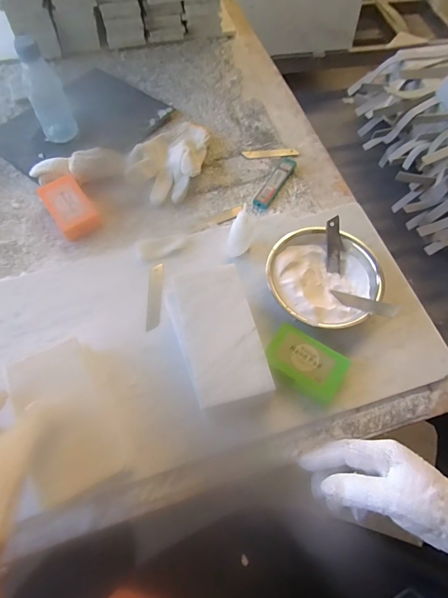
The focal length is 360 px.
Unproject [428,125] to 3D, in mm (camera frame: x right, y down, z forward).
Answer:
(844, -718, 1505)

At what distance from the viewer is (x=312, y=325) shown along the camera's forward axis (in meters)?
0.458

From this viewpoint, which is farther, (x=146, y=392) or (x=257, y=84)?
(x=257, y=84)

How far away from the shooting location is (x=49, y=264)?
21.10 inches

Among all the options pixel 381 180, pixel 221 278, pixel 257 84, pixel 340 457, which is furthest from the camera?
pixel 381 180

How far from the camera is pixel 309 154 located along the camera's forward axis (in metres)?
0.657

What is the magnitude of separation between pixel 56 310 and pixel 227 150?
396 millimetres

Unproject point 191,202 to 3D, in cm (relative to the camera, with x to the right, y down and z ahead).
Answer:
(-5.2, -15.6, 58.8)

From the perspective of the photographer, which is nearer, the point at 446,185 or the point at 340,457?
the point at 340,457

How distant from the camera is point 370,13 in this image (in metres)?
2.072

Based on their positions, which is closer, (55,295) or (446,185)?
(55,295)

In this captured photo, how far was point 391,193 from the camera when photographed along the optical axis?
71.86 inches

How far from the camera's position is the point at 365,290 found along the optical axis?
492 millimetres

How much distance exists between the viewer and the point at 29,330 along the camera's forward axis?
482mm

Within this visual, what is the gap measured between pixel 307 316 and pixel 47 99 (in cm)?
54.0

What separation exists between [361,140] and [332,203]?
137.7 cm

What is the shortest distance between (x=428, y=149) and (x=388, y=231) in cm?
35.6

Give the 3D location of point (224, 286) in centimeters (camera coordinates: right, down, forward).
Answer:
(0.1, -1.4, 41.2)

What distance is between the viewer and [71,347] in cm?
40.8

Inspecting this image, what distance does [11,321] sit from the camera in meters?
0.486

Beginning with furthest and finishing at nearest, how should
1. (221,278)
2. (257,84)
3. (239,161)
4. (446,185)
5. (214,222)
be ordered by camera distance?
(446,185) > (257,84) > (239,161) > (214,222) > (221,278)

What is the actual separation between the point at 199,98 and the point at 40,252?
429 mm

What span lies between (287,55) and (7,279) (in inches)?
71.69
